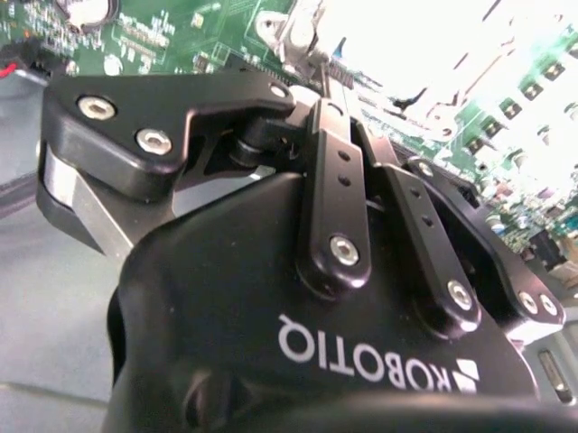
- does the green board at (x=181, y=27) exceed 34 cm in distance from the camera
(Y/N)
- N
- How far off is point (x=31, y=45) from whoever took this picture?
- Approximately 14.1 cm.
- Tell me how much more distant point (x=410, y=214) is than point (x=256, y=264).
- By about 2.1 cm.
- If you measured from the camera, would point (x=225, y=61) or point (x=144, y=170) be closer?
- Point (x=144, y=170).
